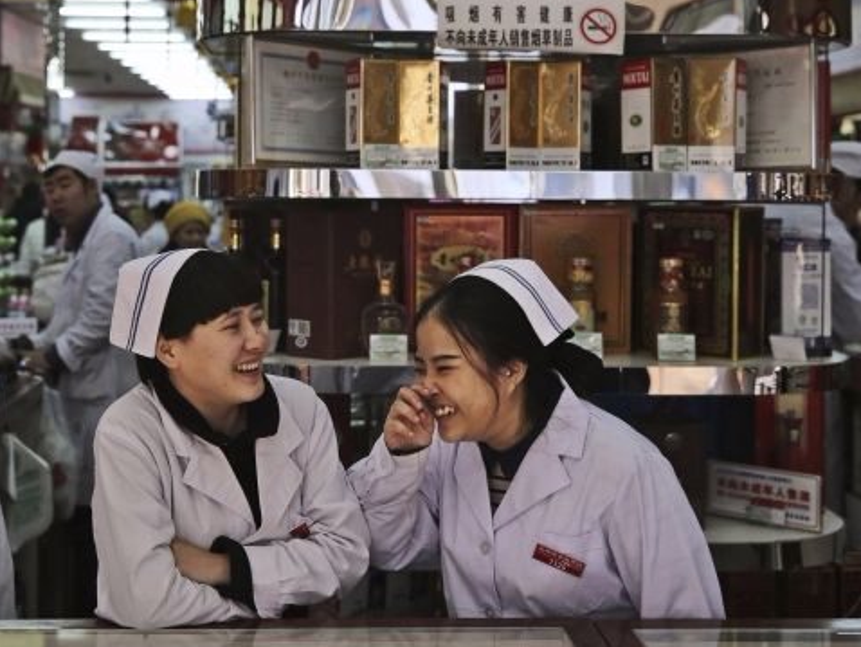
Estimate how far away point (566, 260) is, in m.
3.680
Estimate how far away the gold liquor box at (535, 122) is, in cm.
359.2
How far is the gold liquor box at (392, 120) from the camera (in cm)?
360.7
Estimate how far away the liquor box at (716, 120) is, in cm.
360.5
